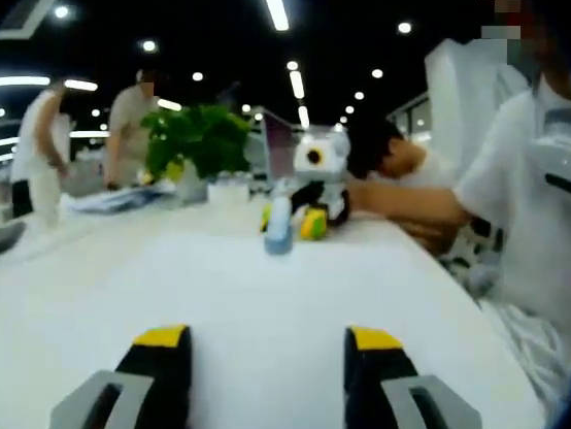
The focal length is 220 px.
**Question:** Give me the range from the camera to point x=398, y=275. Answer in a sentence.
**Answer:** It's about 18.9 centimeters away.

**Question:** What's the depth to point x=253, y=216? Tell me briefly.
**Answer:** 39.6 centimeters.

**Question:** Please report the distance between the lens and point x=263, y=371. Tell me briefly.
**Answer:** 8.9 centimeters, roughly.

**Question:** Point x=148, y=361 — depth? Answer in a sentence.
**Answer:** I'd say 5.9 centimeters.

**Question:** Could you estimate how far point x=190, y=124 is from the camera? Tell me briefly.
**Answer:** About 45.2 centimeters.

**Question:** How far away does point x=272, y=282 sit from the point where this was shot? Answer in a sentence.
**Answer:** That's 17.8 centimeters.

**Question:** What distance is point x=100, y=252 from the camera at? Tell me briefly.
**Answer:** 20.3 centimeters or so.

**Question:** Judging from the image, how far is point x=190, y=124 from point x=272, y=282? Answer in a sentence.
**Answer:** I get 44.0 centimeters.

